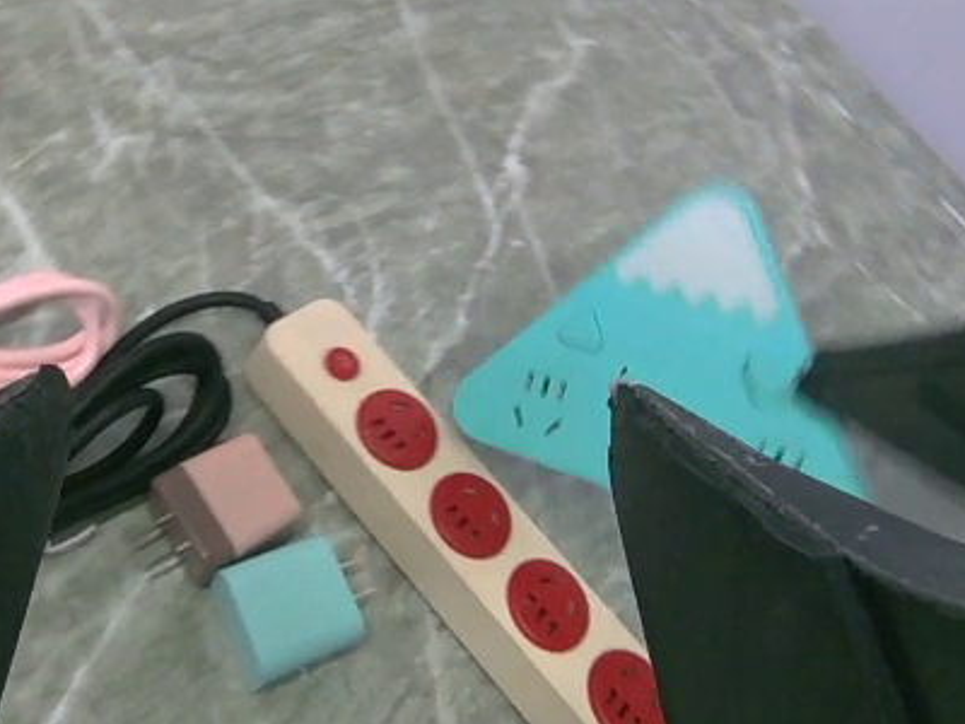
<question>How far is the teal socket block at <293, 614> located from the beige power strip at <565, 662>?</question>
<answer>Looks like 106 mm.</answer>
<question>Planning a pinch grasp on the teal socket block at <293, 614>: how wide is it?</question>
<answer>About 46 mm.</answer>
<question>how far away is the teal socket block at <293, 614> from the camera in this shot</question>
<answer>It's about 335 mm away.</answer>
<question>Looking at this photo, what's the depth of the beige power strip?</question>
<answer>It's 354 mm away.</answer>
